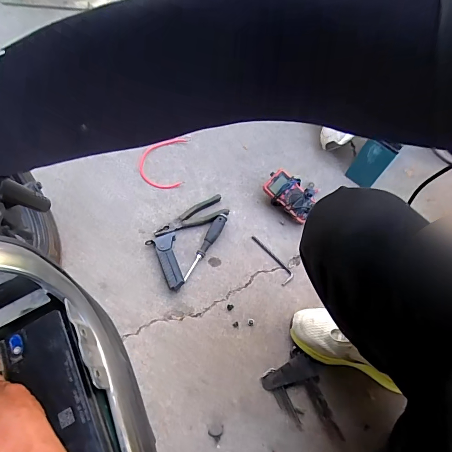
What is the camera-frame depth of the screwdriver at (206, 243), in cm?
79.7
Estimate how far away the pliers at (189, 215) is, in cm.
83.5
